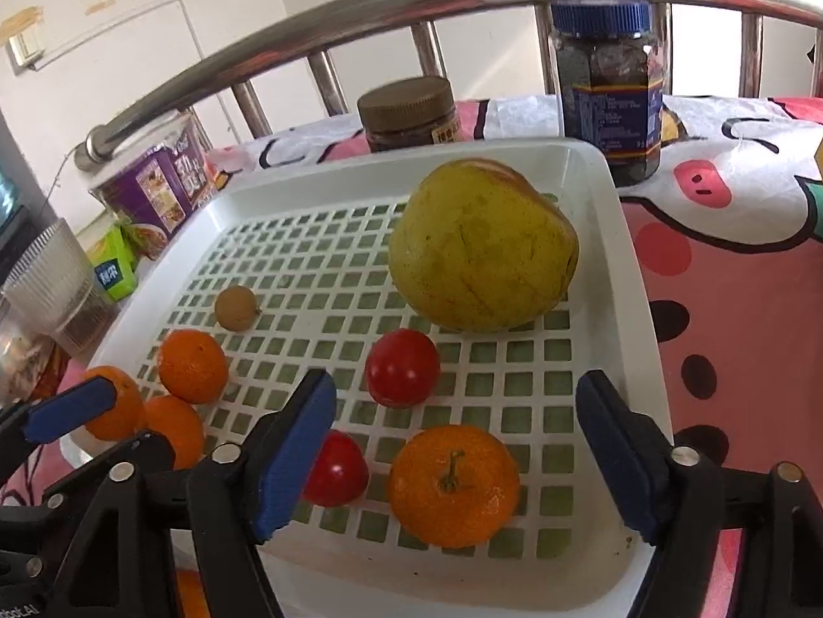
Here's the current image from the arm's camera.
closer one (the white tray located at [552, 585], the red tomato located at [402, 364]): white tray
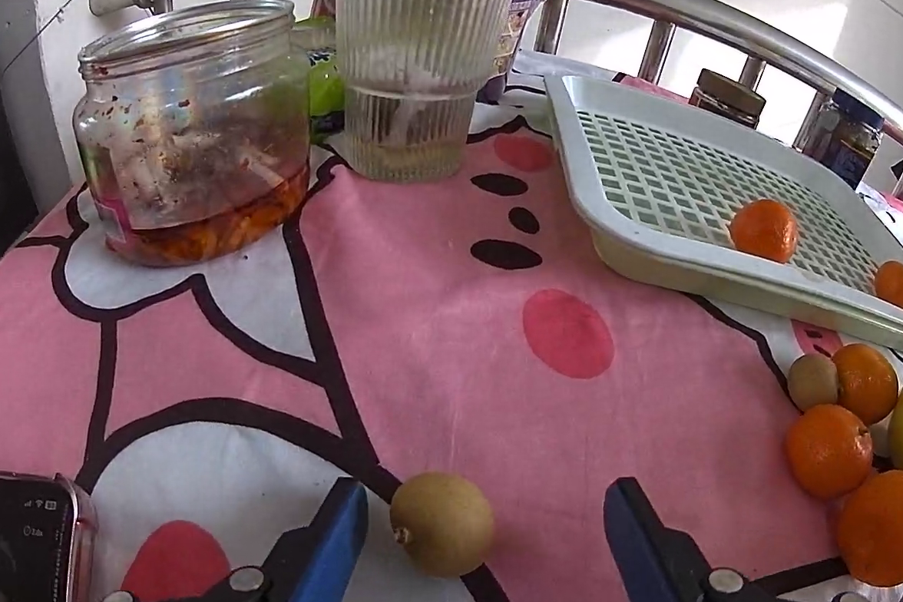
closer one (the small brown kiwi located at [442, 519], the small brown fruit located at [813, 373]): small brown kiwi
